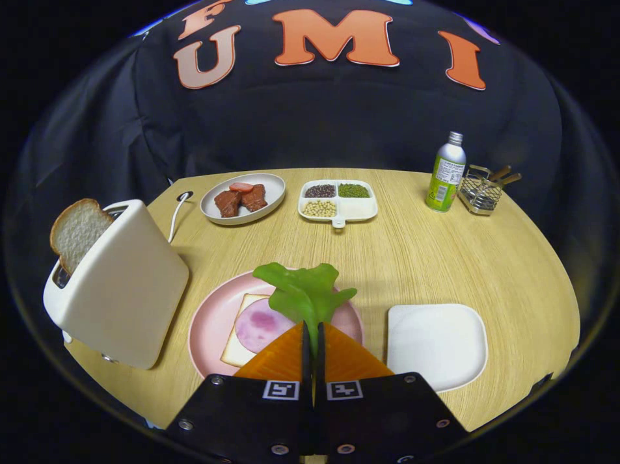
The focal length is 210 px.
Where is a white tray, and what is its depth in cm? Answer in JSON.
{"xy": [356, 209], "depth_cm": 39.9}
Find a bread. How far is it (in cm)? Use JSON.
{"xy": [238, 354], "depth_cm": 18.1}
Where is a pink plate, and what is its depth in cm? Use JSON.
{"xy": [215, 315], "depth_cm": 22.9}
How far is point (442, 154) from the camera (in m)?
0.33
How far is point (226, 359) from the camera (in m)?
0.18
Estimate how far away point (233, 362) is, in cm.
17.4
